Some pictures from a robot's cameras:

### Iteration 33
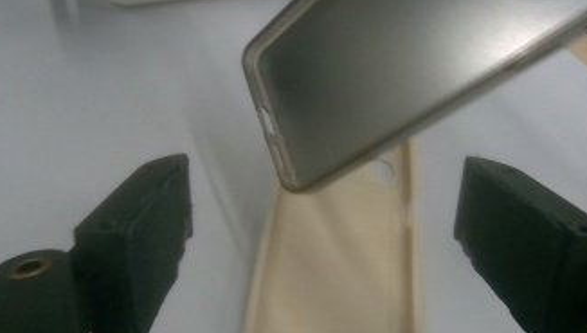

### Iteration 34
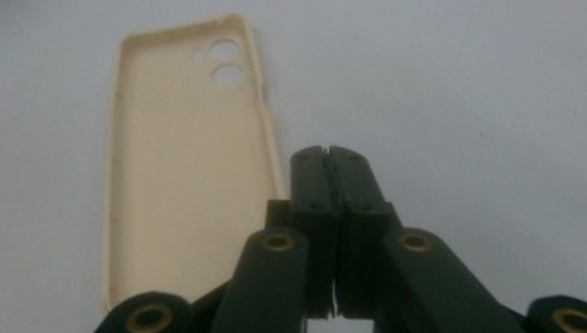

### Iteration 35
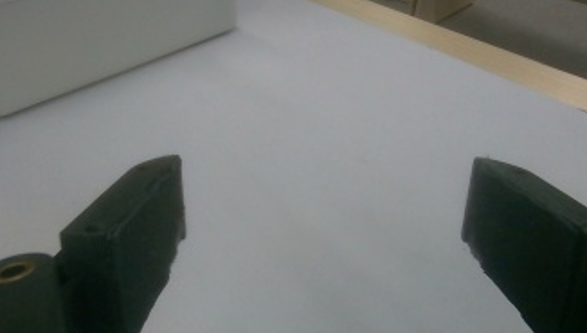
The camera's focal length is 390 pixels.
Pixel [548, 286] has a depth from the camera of 7.0 centimetres.
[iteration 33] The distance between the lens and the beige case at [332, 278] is 20.1 centimetres.
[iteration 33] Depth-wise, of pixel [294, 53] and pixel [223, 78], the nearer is pixel [294, 53].
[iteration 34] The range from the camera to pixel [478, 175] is 18.2 centimetres.
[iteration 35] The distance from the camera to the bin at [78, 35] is 32.2 centimetres.
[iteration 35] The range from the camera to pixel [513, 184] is 8.0 centimetres.
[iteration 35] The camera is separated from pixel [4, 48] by 29.2 centimetres.
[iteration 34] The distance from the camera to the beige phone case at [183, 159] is 19.5 centimetres.
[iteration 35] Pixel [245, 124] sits 31.8 centimetres from the camera.
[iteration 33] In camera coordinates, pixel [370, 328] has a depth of 18.9 centimetres.
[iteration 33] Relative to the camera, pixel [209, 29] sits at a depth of 30.0 centimetres.
